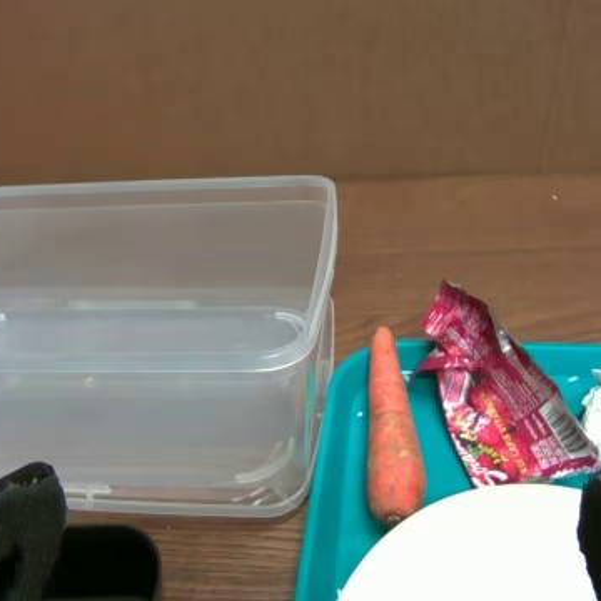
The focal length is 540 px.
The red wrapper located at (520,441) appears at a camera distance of 0.276 m.
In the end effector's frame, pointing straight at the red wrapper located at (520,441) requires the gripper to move down.
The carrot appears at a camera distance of 0.261 m.
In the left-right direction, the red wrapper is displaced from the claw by 0.101 m to the right.
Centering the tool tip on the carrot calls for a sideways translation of 0.035 m to the right.
